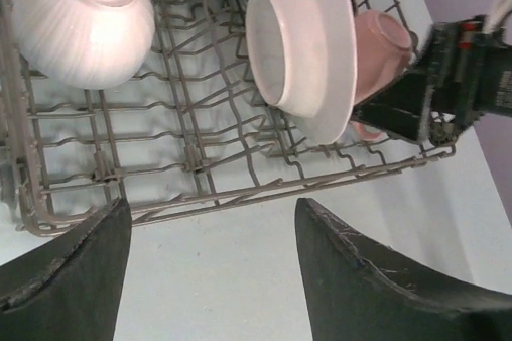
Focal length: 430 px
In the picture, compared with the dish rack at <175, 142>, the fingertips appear lower.
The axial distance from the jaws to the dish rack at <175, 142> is 7.0 inches.
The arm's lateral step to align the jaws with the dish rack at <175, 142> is 1.3 inches left.
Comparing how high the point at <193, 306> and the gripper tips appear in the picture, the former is lower.
